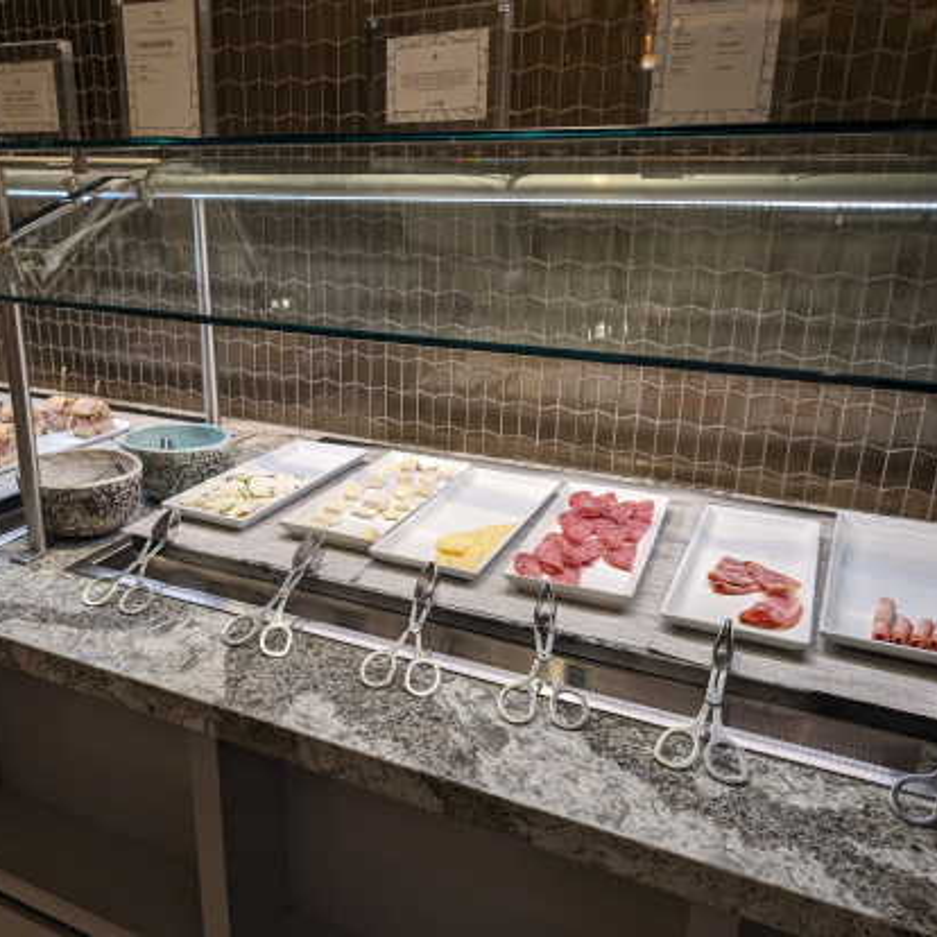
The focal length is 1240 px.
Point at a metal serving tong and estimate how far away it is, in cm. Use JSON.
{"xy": [716, 723], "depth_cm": 139.7}
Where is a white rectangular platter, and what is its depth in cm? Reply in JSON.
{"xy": [281, 465], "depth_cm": 214.5}
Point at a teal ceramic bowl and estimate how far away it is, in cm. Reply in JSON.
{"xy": [182, 458], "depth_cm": 205.8}
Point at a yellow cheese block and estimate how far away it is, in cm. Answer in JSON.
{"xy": [471, 546], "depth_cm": 175.7}
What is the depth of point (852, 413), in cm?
201.0
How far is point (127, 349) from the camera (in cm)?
273.2
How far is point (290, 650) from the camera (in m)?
1.608
